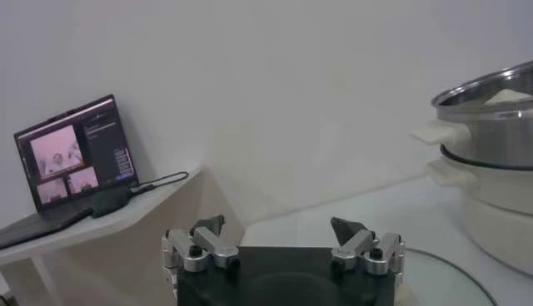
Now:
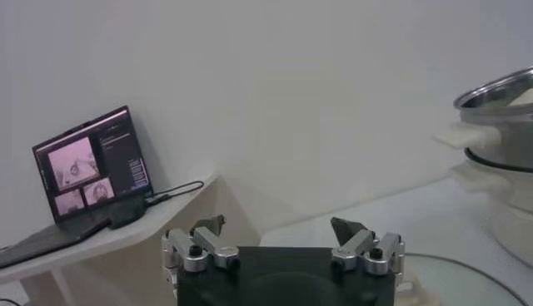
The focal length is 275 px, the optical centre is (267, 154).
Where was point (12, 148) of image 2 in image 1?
out of view
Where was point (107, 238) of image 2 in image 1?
[89, 226]
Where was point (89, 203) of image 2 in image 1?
[73, 192]
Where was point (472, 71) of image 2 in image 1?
[454, 71]
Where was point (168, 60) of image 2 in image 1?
[156, 49]
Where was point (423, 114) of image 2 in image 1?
[406, 111]
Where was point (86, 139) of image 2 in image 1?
[70, 127]
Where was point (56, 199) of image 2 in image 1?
[38, 187]
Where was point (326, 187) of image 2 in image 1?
[310, 181]
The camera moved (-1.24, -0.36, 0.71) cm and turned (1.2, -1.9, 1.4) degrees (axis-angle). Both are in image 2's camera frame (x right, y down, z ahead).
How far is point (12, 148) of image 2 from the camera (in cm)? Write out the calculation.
Match in image 1: out of view, so can't triangulate
Estimated depth ~ 88.9 cm
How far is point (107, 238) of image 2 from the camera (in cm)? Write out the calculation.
Match in image 1: (89, 226)
Lens distortion: small
Corrected for the turn = (89, 226) rotated by (-1.2, 1.9, -1.4) degrees = (103, 235)
Shift in x = 103 - 107 = -4 px, too small to triangulate
Estimated depth ~ 48.4 cm
